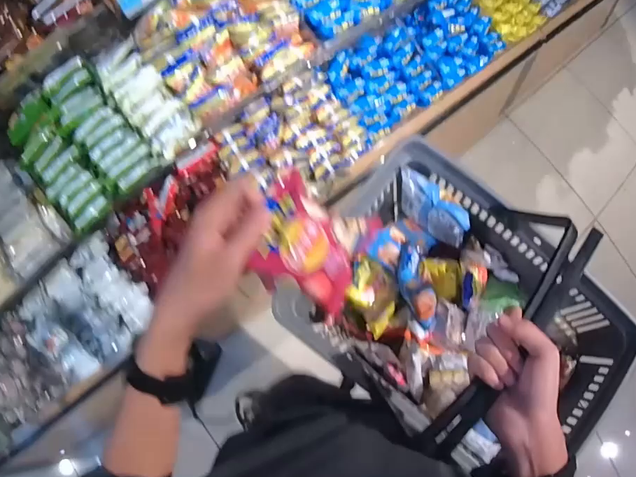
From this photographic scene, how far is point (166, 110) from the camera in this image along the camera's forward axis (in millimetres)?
699

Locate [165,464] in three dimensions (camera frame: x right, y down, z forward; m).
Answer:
(-0.148, 0.228, 0.370)

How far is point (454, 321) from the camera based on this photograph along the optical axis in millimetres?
626

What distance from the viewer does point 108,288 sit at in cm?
86.3

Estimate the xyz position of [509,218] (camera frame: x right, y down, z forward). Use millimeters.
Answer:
(277, -35, 576)

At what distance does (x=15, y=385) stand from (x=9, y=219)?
0.448 meters

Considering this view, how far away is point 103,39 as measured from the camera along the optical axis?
0.670 m

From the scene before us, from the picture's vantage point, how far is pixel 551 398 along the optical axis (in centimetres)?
33.7

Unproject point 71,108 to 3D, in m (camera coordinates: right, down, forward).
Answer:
(-0.424, -0.248, 0.655)

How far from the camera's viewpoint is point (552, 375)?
0.341m

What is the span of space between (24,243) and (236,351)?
3.159 feet

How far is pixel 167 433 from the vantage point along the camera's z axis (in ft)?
1.240

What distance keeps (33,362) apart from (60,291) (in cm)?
23.0

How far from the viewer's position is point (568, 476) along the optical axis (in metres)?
0.310

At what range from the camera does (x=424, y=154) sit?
1.965 feet
